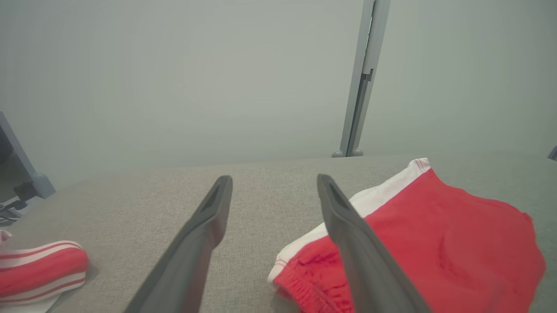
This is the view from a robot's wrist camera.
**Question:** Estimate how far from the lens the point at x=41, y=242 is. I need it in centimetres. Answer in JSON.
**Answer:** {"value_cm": 24.1}

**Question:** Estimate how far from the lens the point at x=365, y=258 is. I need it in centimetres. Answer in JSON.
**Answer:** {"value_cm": 6.3}

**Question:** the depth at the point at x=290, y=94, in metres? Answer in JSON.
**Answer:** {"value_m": 0.626}

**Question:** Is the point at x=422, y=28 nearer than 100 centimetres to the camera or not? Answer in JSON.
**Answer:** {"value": true}

